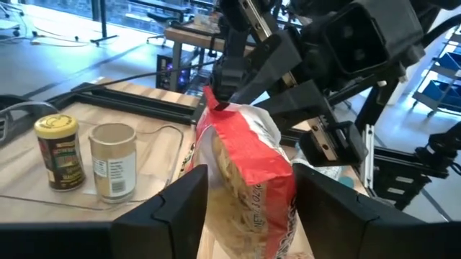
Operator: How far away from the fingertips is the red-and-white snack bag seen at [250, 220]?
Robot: Roughly 22 millimetres
